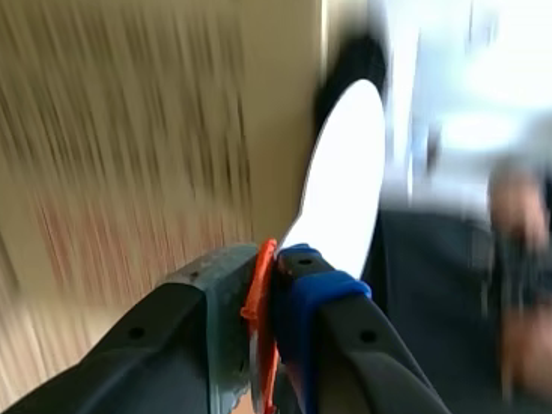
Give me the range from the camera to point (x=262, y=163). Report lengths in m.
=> roughly 0.151 m
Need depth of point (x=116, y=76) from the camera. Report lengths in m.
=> roughly 0.150 m
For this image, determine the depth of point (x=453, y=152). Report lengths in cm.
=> roughly 275.8 cm
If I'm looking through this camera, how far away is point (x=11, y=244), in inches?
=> roughly 7.6 in
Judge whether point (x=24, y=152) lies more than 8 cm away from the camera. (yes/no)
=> yes
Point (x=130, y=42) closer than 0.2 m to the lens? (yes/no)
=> yes
